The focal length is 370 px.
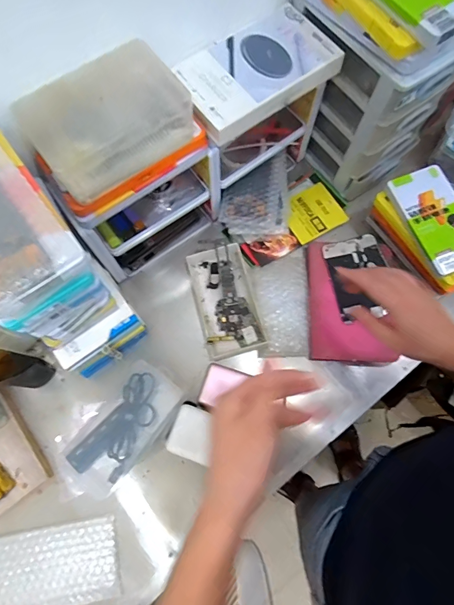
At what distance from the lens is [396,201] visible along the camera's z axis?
0.601 meters

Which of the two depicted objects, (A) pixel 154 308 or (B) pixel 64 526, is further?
(A) pixel 154 308

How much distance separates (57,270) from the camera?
1.112ft

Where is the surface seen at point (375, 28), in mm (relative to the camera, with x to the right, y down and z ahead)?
(175, -322, 436)

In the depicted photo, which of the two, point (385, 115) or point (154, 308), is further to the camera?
point (154, 308)

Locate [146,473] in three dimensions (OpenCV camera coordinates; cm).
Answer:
(-12.0, 25.6, 55.5)

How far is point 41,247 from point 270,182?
1.319 ft

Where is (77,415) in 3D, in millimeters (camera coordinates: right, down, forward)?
(-233, 175, 577)

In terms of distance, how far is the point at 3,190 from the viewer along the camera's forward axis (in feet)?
1.163

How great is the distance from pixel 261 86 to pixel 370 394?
0.470 meters

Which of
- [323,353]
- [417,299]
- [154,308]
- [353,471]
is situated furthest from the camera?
[353,471]

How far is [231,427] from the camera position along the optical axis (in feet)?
0.983

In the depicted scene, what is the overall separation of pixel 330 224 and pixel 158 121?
358 millimetres

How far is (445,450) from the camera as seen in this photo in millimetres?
424

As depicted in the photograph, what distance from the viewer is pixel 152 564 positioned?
0.525 meters

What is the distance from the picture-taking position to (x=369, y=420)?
4.346 ft

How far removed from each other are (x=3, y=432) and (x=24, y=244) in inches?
13.81

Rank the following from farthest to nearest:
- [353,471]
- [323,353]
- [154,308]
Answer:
[353,471], [154,308], [323,353]

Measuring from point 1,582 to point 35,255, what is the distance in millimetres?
469

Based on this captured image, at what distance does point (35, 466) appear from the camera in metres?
0.545

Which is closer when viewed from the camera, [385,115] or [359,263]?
[385,115]

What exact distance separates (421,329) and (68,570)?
55.4cm

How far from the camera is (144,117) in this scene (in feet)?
1.388
